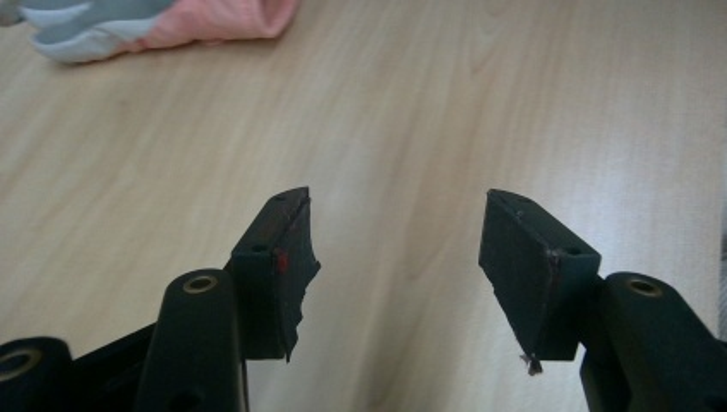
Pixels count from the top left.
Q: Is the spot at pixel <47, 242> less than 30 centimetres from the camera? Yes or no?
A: yes
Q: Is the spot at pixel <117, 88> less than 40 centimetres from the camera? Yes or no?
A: yes
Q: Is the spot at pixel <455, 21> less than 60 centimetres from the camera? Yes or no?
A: yes
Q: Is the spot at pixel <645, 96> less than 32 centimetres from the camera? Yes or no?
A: yes
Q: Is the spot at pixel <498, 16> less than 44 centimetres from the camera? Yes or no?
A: yes
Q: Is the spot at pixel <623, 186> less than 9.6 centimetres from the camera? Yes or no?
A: no
